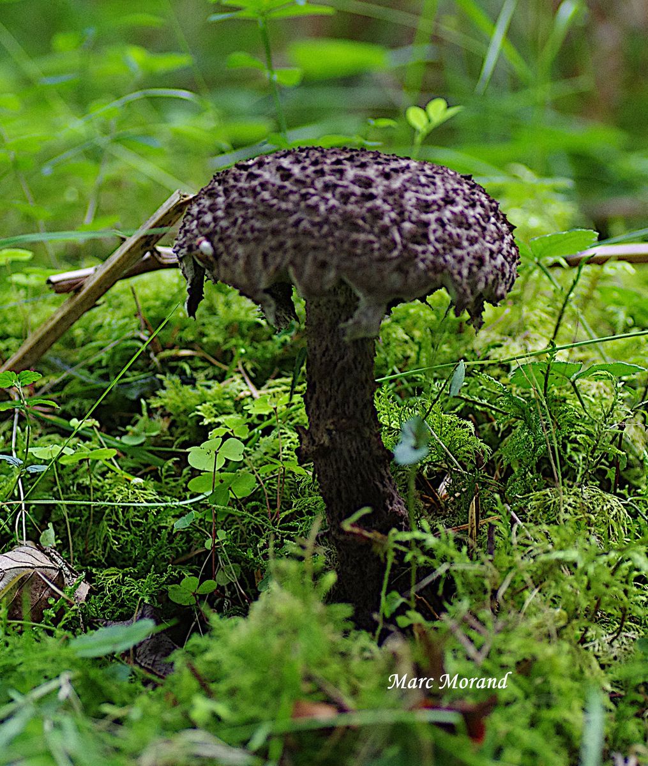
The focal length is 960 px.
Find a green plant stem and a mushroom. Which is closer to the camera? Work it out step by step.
Green plant stem: pixel (103, 396), depth ≈ 28.3 cm
Mushroom: pixel (346, 296), depth ≈ 24.7 cm
Depths: 24.7 < 28.3
Closer: mushroom
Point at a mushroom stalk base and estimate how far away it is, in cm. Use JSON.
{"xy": [348, 448], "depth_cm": 26.1}
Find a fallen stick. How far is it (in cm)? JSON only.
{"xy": [138, 269], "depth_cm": 33.5}
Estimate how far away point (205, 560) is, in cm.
28.6
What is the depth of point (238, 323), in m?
0.372
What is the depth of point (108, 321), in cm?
37.1
